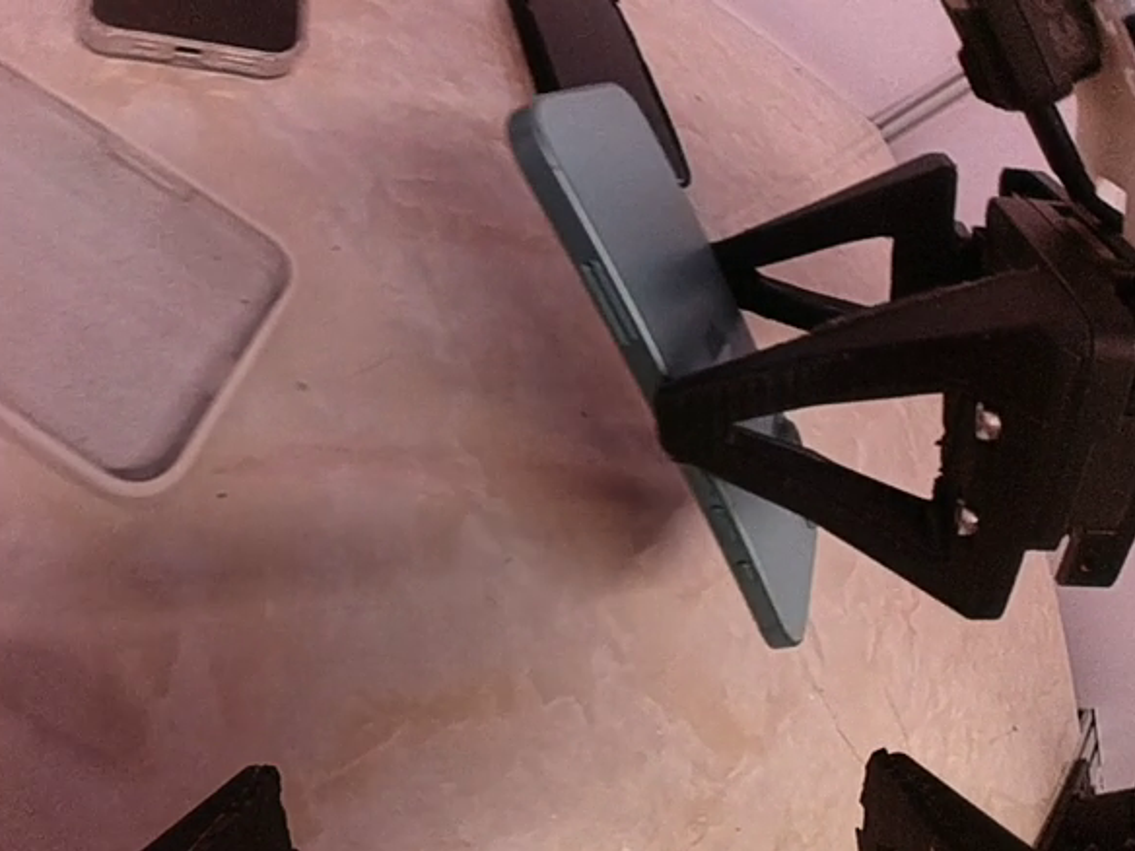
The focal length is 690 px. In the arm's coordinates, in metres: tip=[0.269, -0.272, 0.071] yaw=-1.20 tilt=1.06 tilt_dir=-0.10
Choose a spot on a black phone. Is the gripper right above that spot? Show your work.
Black phone: at (578, 43)
Spot straight below the gripper: (397, 791)
Gap right in the picture ≈ 0.045 m
Gap up in the picture ≈ 0.300 m
Picture right, in the arm's axes = (cos(yaw), sin(yaw)) = (cos(-1.20), sin(-1.20)) = (0.362, -0.932)
Picture up, in the arm's axes = (-sin(yaw), cos(yaw)) = (0.932, 0.362)
Move = gap right * picture right + gap up * picture up = 0.045 * (0.362, -0.932) + 0.300 * (0.932, 0.362) = (0.296, 0.067) m
New position = tip + move = (0.269, -0.272) + (0.296, 0.067) = (0.565, -0.205) m
Length of the move = sqrt(0.296^2 + 0.067^2) = 0.303 m
Lined up (within 0.02 m)? 0.303 >= 0.02, so no
